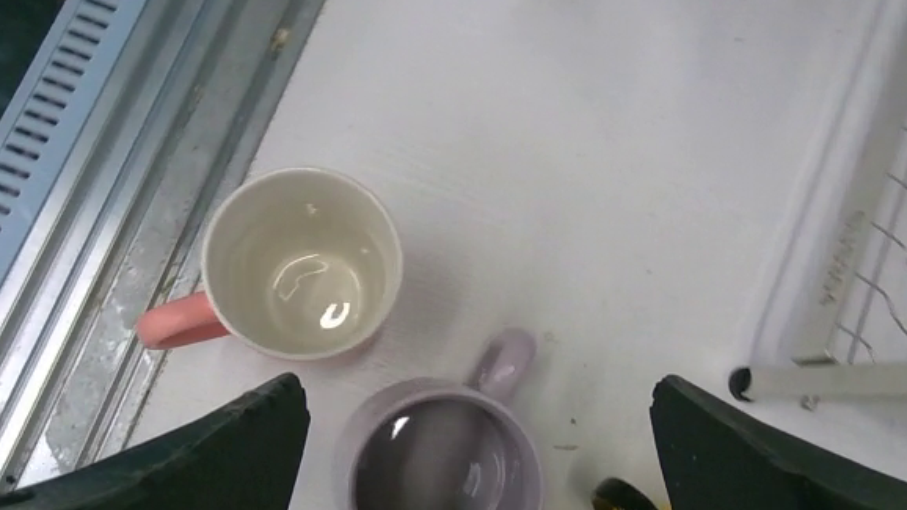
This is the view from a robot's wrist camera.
Should a gripper that must stay clear of the salmon pink ceramic mug at pixel (303, 256) avoid moving left from the lilac ceramic mug at pixel (440, 477), as seen by the camera? Yes
Scanning the photo from the right edge inward, does the salmon pink ceramic mug at pixel (303, 256) show up later than the lilac ceramic mug at pixel (440, 477)? Yes
